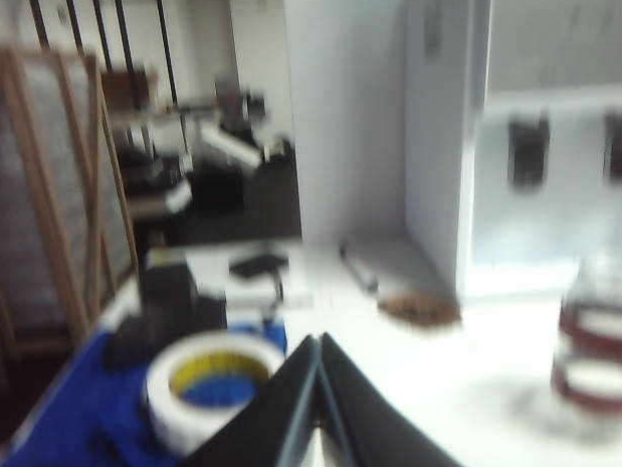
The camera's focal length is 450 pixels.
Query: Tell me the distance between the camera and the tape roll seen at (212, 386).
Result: Roughly 39.7 cm.
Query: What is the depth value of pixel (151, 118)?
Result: Roughly 332.7 cm.
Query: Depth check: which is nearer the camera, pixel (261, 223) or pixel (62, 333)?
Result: Pixel (62, 333).
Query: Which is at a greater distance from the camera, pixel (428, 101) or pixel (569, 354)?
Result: Pixel (428, 101).
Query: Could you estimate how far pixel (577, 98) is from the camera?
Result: Roughly 43.5 cm.
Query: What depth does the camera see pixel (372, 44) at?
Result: Roughly 66.3 cm.
